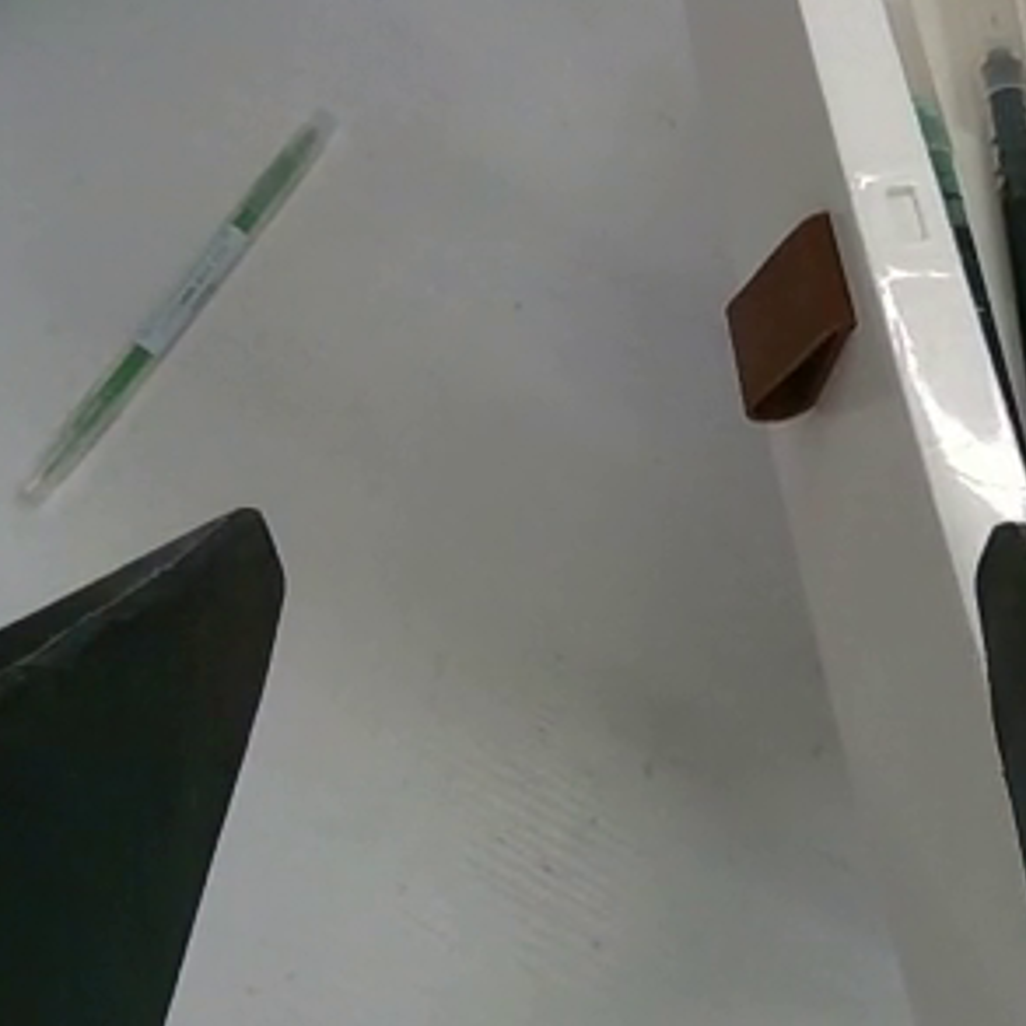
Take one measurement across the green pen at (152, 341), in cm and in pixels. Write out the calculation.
Physical span ≈ 15.6 cm
Edge pixels: (25, 501), (331, 118)
Span in the image = √((331 - 25)² + (501 - 118)²) = 490 px
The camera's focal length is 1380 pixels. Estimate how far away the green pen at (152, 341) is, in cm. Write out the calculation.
Depth = focal length × physical span / span in the image = 1380 × 15.6 / 490 = 43.9 cm
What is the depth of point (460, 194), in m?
0.453
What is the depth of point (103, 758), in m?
0.106
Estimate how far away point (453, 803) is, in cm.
37.2
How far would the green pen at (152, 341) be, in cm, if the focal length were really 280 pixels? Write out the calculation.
Depth = focal length × physical span / span in the image = 280 × 15.6 / 490 = 8.9 cm
